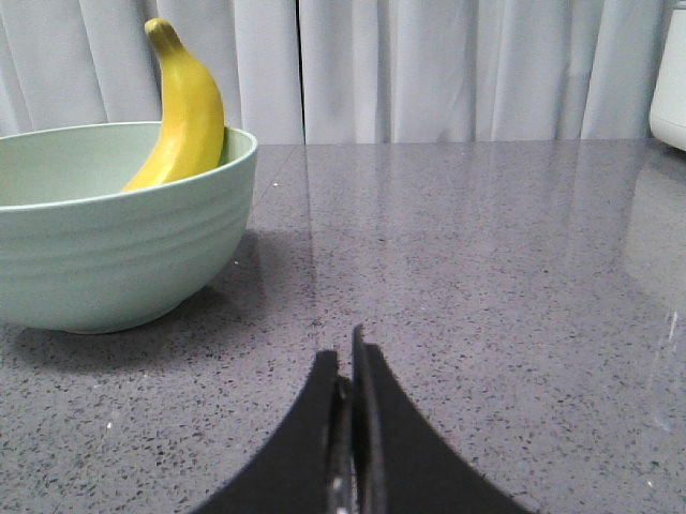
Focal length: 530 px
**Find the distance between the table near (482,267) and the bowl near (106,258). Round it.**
Roughly 25 centimetres in a straight line.

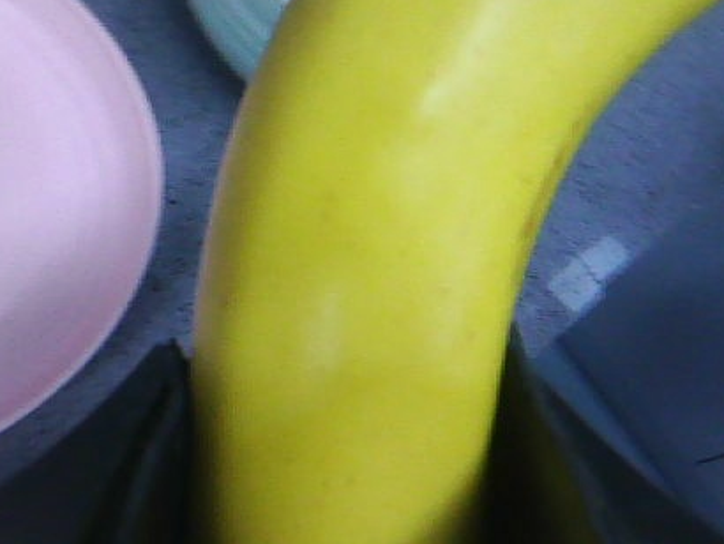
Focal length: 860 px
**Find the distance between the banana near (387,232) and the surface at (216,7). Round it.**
Roughly 22 centimetres in a straight line.

